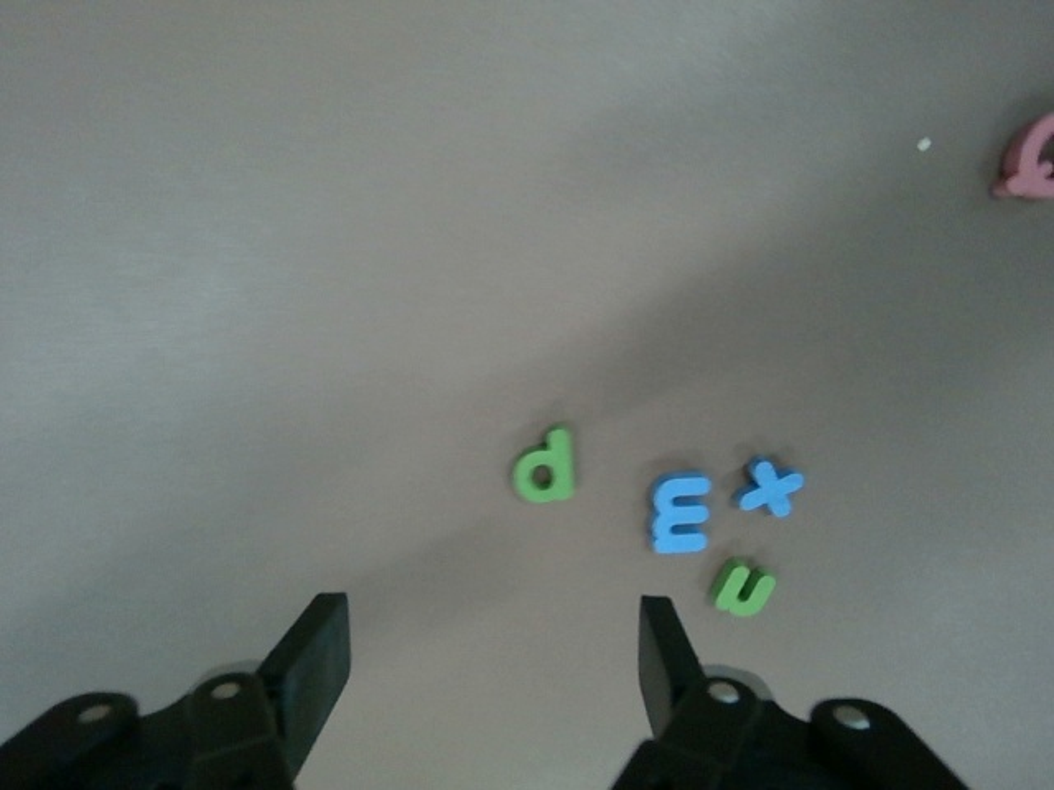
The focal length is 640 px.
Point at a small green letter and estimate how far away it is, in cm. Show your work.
Location: (550, 461)
Opposite edges: (515, 466), (572, 463)
Size in pixels = sqrt((572 - 515)^2 + (466 - 463)^2) = 57 px
True size ≈ 2.5 cm
Distance from the camera = focal length * true size / size in pixels = 640 * 2.5 / 57 = 28.1 cm
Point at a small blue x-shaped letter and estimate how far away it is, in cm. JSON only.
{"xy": [774, 486], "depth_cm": 28.4}
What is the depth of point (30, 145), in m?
0.230
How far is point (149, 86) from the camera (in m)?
0.228
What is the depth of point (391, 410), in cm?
26.7
